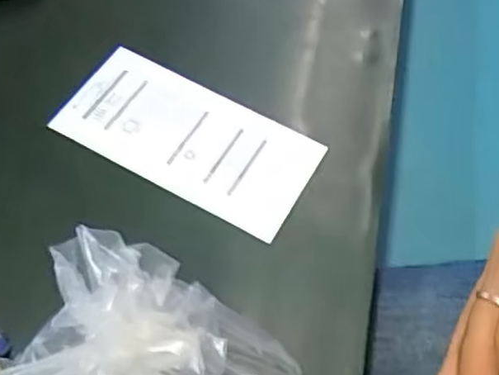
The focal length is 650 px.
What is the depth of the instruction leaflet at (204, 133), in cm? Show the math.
Edges: (83, 84), (299, 198)
Real size ≈ 11.6 cm
Size in pixels = √((299 − 83)² + (198 − 84)²) = 244 px
Depth = focal length × real size ÷ size in pixels = 650 × 11.6 ÷ 244 = 30.9 cm
